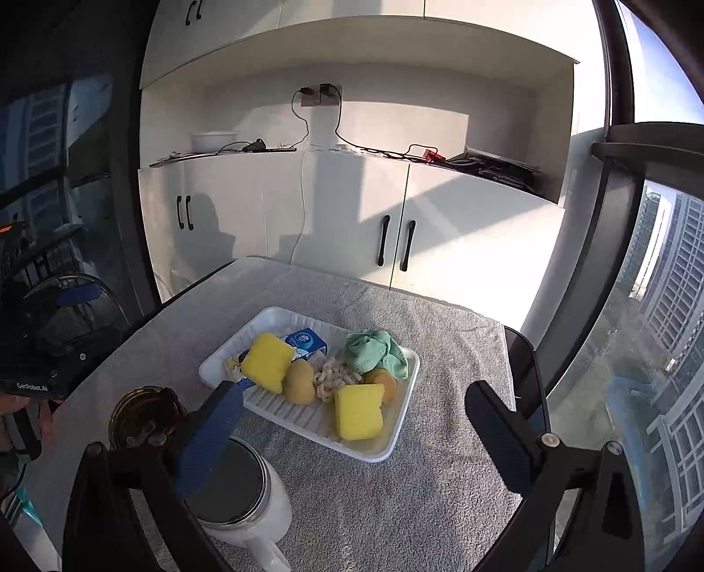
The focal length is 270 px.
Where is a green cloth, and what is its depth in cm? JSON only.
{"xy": [368, 350], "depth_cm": 33.8}
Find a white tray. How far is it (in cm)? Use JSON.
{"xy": [313, 422], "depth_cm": 31.6}
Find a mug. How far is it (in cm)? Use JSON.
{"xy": [240, 505], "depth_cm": 12.8}
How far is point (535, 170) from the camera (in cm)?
51.4
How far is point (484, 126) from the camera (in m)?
0.718
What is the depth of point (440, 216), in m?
0.574
